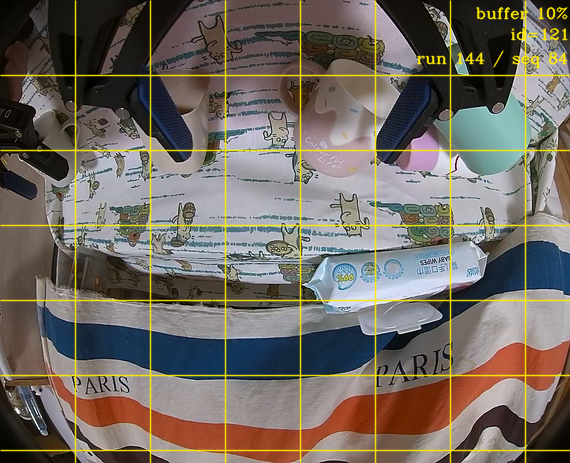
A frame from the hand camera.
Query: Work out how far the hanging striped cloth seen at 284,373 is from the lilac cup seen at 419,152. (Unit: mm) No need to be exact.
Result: 311 millimetres
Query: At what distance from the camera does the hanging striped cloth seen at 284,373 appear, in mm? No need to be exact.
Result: 241 millimetres
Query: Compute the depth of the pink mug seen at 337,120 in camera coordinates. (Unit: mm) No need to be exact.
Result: 146 millimetres
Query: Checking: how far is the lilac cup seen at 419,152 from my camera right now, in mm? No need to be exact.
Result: 189 millimetres
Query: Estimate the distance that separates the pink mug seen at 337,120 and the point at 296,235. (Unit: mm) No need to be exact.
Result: 124 millimetres
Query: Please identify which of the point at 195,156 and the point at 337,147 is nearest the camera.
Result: the point at 337,147
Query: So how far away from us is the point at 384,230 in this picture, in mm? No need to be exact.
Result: 220 millimetres
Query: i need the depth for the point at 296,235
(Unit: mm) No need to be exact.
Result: 228 millimetres
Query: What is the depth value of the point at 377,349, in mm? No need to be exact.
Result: 239 millimetres
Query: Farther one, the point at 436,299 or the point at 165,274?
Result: the point at 165,274
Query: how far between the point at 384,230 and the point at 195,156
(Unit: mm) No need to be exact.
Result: 219 millimetres
